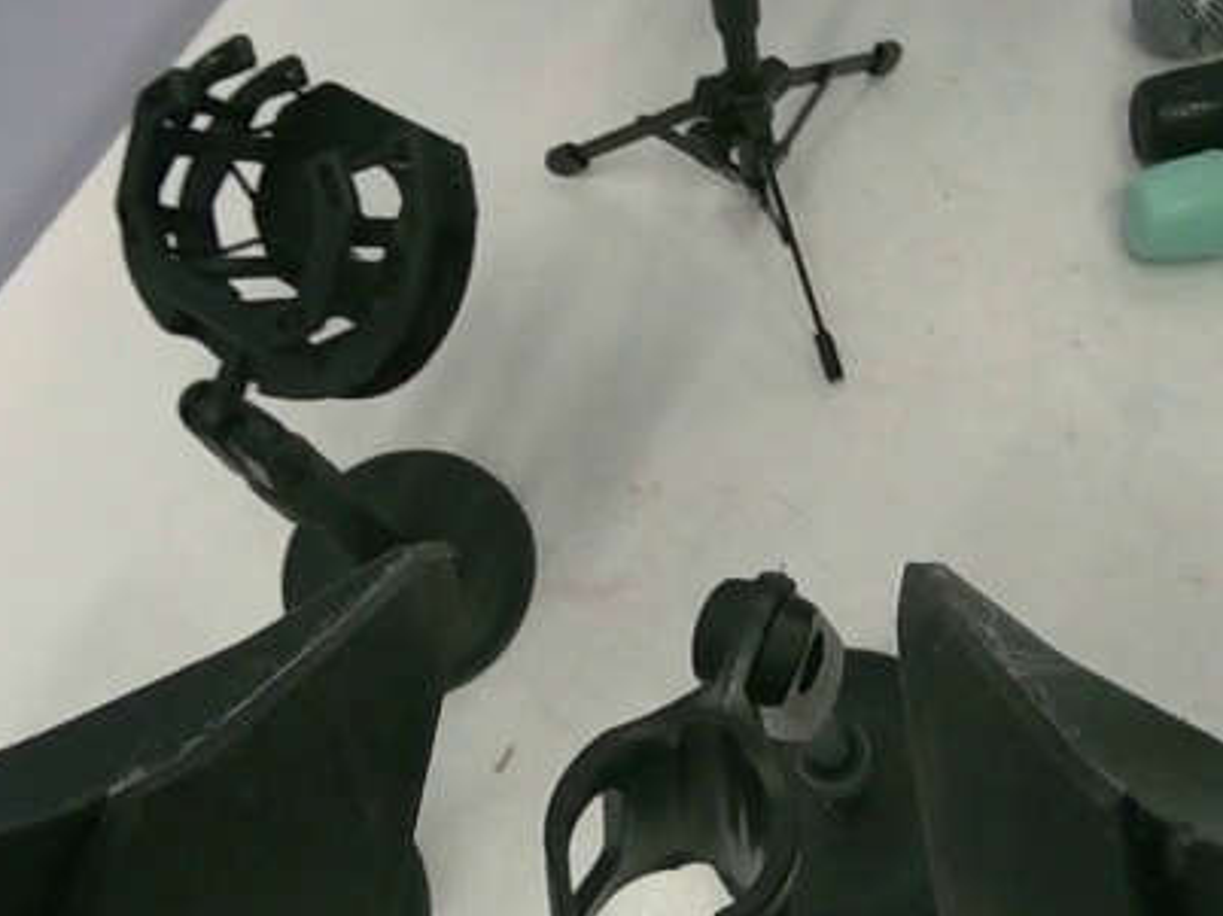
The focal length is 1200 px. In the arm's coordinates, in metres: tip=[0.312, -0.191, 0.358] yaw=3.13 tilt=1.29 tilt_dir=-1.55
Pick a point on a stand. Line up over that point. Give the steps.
Stand: at (771, 774)
Where the gripper would land: (710, 661)
Offset right in the picture ≈ 0.009 m
Offset up in the picture ≈ -0.017 m
Picture right, in the arm's axes = (cos(yaw), sin(yaw)) = (cos(3.13), sin(3.13)) = (-1.000, 0.012)
Picture up, in the arm's axes = (-sin(yaw), cos(yaw)) = (-0.012, -1.000)
Move = offset right × picture right + offset up × picture up = 0.009 × (-1.000, 0.012) + (-0.017) × (-0.012, -1.000) = (-0.009, 0.017) m
Goal = tip + move = (0.312, -0.191) + (-0.009, 0.017) = (0.303, -0.174) m
Length of the move = √((-0.009)² + 0.017²) = 0.019 m
Already lined up (within 0.02 m)? 0.019 < 0.02, so yes
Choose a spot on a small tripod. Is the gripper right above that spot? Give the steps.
Small tripod: at (719, 126)
Where the gripper would land: (710, 661)
Offset right in the picture ≈ -0.025 m
Offset up in the picture ≈ 0.277 m
Picture right, in the arm's axes = (cos(yaw), sin(yaw)) = (cos(3.13), sin(3.13)) = (-1.000, 0.012)
Picture up, in the arm's axes = (-sin(yaw), cos(yaw)) = (-0.012, -1.000)
Move = offset right × picture right + offset up × picture up = -0.025 × (-1.000, 0.012) + 0.277 × (-0.012, -1.000) = (0.022, -0.277) m
Goal = tip + move = (0.312, -0.191) + (0.022, -0.277) = (0.334, -0.468) m
Length of the move = √(0.022² + (-0.277)²) = 0.278 m
Lined up (within 0.02 m)? 0.278 ≥ 0.02, so no
